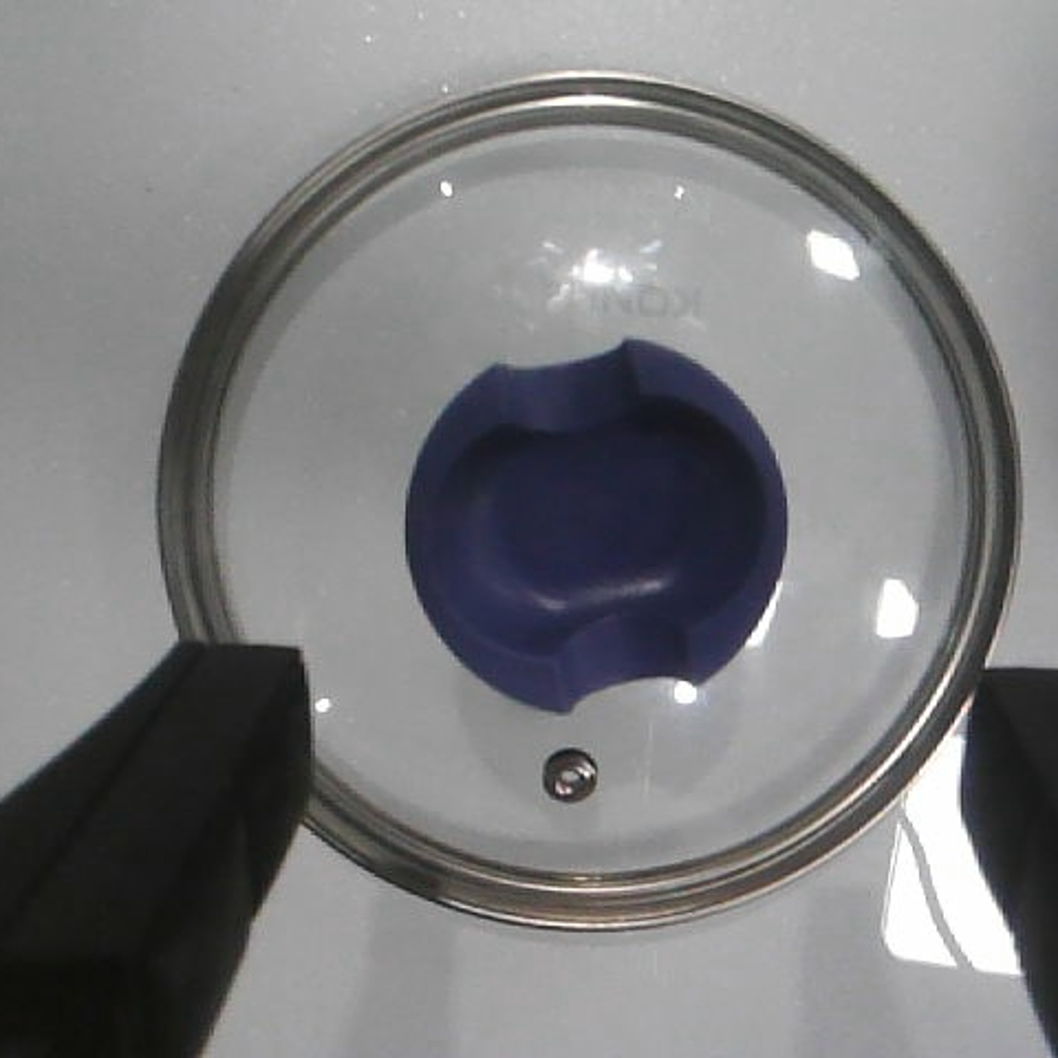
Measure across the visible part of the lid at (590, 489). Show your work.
Physical size ≈ 17.7 cm
Edge pixels: (358, 144), (833, 849)
Apparent size = √((833 - 358)² + (849 - 144)²) = 850 px
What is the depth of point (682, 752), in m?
0.232
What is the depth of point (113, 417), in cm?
22.6
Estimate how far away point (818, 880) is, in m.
0.233
